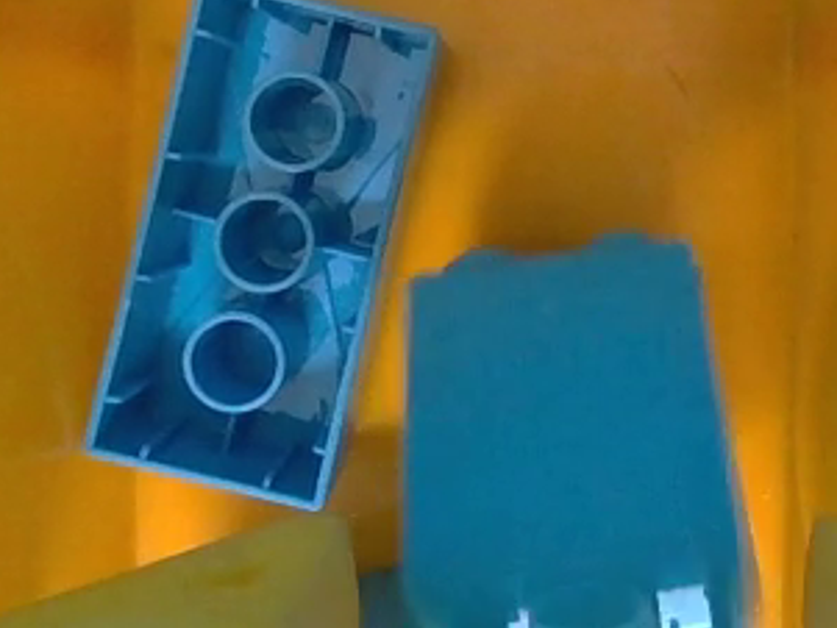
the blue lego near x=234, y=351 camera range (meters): 0.141
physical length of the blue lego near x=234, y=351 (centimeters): 6.2
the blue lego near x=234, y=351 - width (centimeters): 3.0
